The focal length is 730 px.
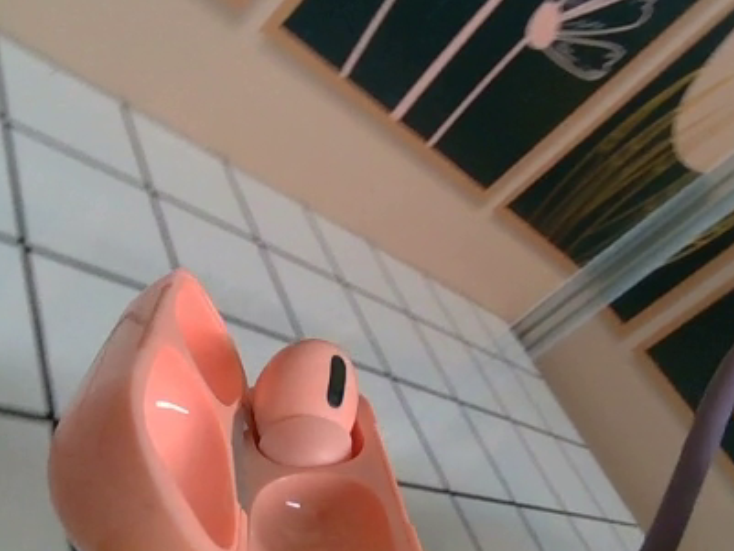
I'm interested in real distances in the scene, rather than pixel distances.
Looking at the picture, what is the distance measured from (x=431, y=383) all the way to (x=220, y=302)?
23.6 centimetres

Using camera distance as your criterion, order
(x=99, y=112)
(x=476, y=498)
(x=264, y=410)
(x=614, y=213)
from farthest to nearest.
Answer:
(x=614, y=213), (x=476, y=498), (x=99, y=112), (x=264, y=410)

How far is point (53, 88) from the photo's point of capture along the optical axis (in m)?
0.456

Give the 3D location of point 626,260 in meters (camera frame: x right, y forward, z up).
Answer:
(0.320, 0.935, 0.016)

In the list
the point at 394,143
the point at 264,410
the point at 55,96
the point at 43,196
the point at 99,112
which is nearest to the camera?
the point at 264,410

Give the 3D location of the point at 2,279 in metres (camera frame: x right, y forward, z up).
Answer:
(-0.158, 0.301, -0.001)

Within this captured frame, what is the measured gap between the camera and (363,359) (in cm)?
53.3

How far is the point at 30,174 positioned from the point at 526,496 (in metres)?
0.445

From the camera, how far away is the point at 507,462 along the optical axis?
2.018ft

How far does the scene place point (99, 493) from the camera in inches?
2.55

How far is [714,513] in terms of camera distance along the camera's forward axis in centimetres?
80.4

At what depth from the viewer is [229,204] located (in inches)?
21.35

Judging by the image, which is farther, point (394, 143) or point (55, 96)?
point (394, 143)

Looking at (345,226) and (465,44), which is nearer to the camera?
(465,44)

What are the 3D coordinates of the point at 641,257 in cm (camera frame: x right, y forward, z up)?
(33.5, 93.0, 2.0)

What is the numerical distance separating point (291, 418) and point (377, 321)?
0.519 meters

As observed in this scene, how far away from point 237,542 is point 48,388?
0.769 ft

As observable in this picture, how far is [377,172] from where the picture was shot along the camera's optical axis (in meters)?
0.679

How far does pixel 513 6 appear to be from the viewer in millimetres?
610

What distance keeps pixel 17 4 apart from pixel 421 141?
1.163ft

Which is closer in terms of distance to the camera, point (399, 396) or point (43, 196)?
point (43, 196)

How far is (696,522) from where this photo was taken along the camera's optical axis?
2.656ft

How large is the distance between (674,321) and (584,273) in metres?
0.119
